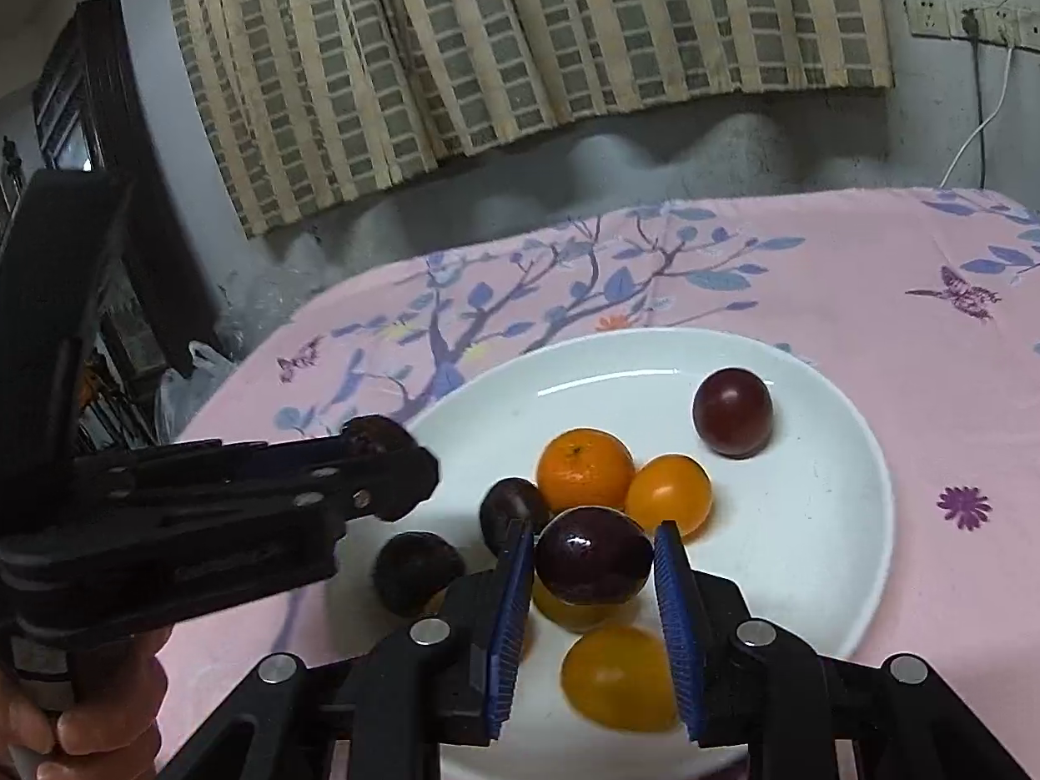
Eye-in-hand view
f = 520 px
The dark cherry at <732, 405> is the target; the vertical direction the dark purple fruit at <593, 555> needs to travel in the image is up.
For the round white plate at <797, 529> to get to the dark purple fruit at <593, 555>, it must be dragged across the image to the left.
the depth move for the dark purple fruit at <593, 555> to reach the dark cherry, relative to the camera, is farther
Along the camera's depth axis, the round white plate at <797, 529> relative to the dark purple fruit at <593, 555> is farther.
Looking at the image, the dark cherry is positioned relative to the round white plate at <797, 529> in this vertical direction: up.
